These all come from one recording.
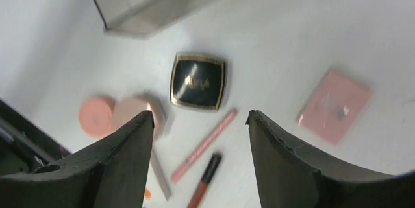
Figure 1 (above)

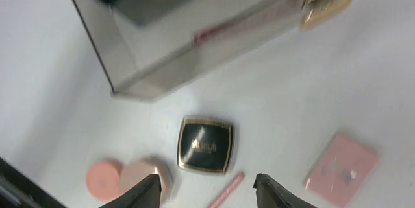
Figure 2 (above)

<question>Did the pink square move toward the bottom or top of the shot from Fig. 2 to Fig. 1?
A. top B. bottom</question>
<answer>A.</answer>
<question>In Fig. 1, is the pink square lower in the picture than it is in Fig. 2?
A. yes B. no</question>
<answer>B.</answer>
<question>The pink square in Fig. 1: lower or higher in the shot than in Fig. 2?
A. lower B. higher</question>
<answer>B.</answer>
